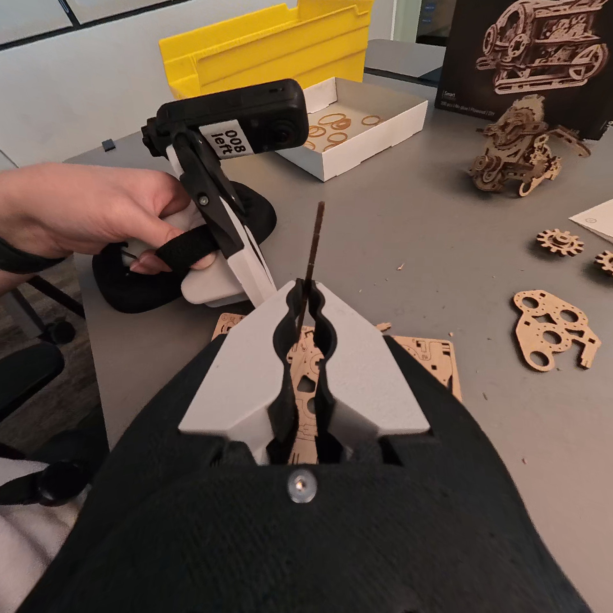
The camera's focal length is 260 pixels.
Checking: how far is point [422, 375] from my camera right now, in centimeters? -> Along the camera's viewing axis, point [422, 375] is 7.9 cm out.
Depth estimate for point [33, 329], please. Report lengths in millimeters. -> Looking through the camera, point [33, 329] is about 1057 mm away.
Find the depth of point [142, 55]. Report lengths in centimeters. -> From the lens, point [142, 55] is about 191.9 cm away.
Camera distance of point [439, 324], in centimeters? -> The distance between the lens and point [439, 324] is 18.6 cm.
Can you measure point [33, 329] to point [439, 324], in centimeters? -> Between point [33, 329] and point [439, 324], the distance is 150.0 cm.
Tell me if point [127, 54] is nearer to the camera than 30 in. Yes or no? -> No
